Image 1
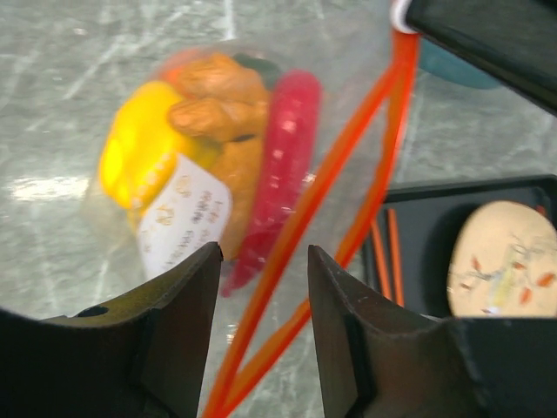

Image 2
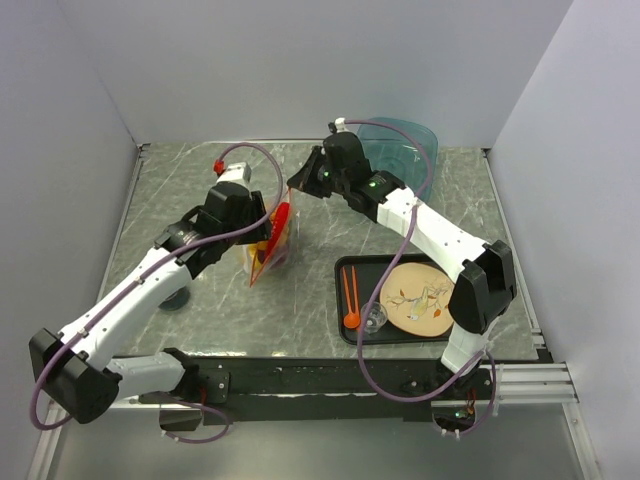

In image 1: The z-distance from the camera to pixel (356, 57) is 0.41 meters.
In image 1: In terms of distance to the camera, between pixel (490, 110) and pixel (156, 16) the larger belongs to pixel (490, 110).
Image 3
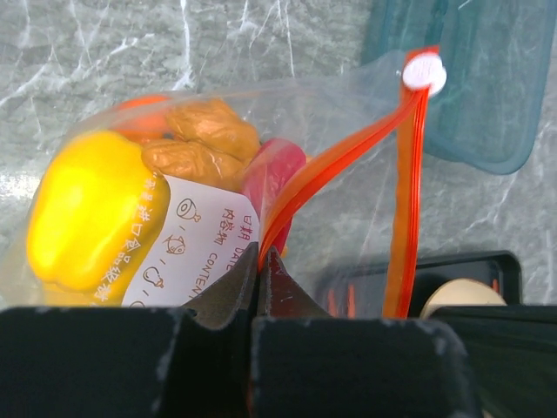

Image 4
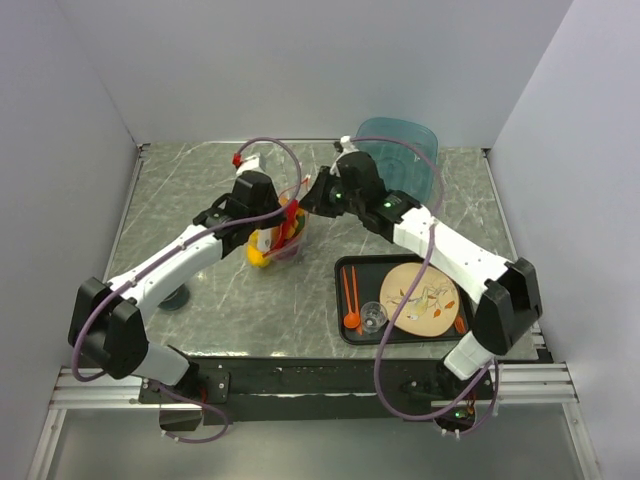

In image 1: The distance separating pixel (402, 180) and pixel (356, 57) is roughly 0.16 meters.
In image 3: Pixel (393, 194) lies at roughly 0.41 meters from the camera.
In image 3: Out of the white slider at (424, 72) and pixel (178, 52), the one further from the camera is pixel (178, 52).
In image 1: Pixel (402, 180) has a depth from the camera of 0.43 meters.
